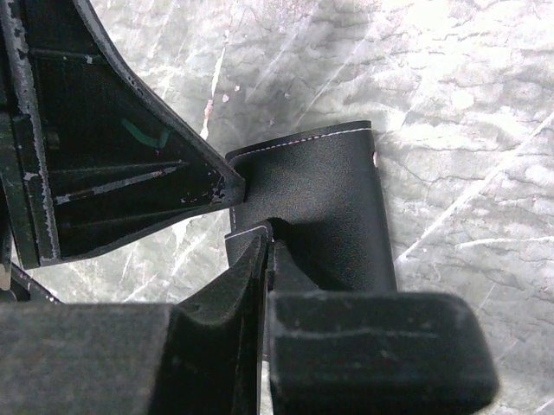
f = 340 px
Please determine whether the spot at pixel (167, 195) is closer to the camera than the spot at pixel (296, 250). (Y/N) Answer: Y
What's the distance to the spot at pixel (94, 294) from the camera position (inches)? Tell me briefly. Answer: Approximately 10.0 inches.
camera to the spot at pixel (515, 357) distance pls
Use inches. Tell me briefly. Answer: 5.3 inches.
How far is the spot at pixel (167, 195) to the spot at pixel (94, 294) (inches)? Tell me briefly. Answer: Roughly 6.7 inches in a straight line.
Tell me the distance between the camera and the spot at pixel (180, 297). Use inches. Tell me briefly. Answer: It's 8.4 inches away.
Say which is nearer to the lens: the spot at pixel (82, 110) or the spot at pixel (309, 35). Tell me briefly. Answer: I'd say the spot at pixel (82, 110).
